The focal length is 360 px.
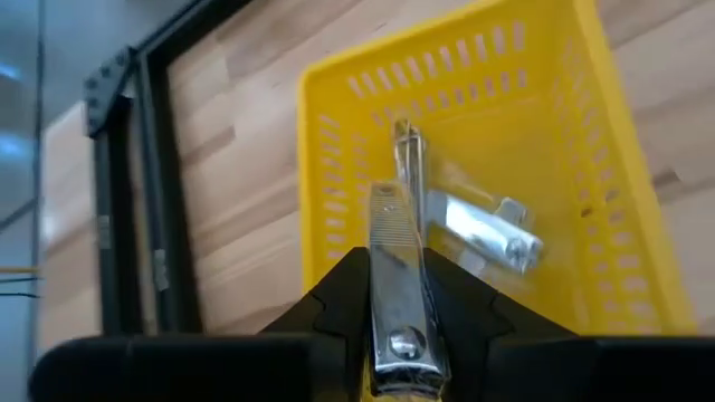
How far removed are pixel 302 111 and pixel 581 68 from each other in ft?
0.358

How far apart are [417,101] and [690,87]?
113 mm

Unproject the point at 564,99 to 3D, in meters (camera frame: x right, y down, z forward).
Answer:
(0.085, -0.043, 0.149)

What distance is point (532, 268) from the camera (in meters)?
0.156

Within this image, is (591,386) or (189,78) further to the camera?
(189,78)

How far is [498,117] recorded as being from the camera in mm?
177

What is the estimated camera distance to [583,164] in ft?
0.462

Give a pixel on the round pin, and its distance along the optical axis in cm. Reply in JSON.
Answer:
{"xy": [403, 342], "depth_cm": 7.5}

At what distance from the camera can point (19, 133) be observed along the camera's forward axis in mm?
2314

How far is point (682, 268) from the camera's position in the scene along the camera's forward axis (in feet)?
0.456

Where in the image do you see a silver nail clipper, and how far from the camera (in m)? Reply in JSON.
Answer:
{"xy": [393, 268], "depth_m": 0.095}

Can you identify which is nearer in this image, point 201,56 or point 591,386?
point 591,386

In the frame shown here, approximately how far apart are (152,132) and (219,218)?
0.089 metres

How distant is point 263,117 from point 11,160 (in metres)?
2.975

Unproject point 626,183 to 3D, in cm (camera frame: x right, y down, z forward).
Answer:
(7.9, -0.6, 10.7)

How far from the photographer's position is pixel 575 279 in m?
0.150

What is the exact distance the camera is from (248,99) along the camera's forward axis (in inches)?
10.18

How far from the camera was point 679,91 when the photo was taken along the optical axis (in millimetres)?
151

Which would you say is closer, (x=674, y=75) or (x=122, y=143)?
(x=674, y=75)
